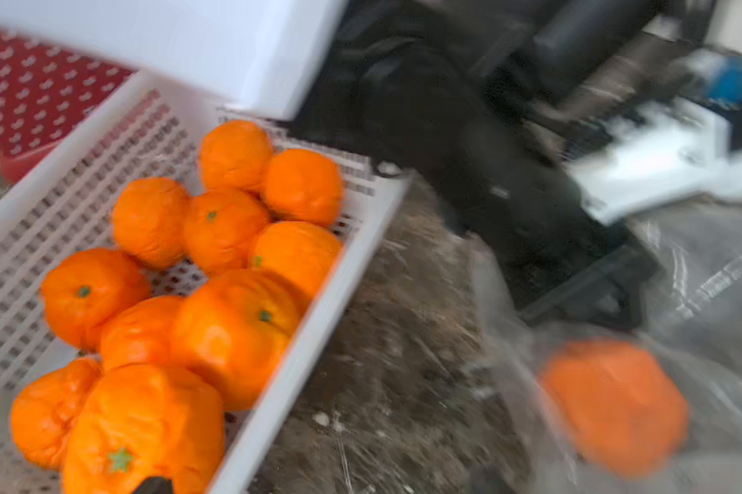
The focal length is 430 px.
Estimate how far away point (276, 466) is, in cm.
28.4
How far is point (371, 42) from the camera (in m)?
0.14
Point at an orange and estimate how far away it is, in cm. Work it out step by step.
Location: (153, 202)
Edges: (146, 267), (152, 178)
Span in pixels = sqrt((152 - 146)^2 + (267 - 178)^2) = 89 px
True span: about 6.8 cm
Distance = focal length * true span / span in pixels = 430 * 6.8 / 89 = 32.9 cm
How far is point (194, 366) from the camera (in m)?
0.23
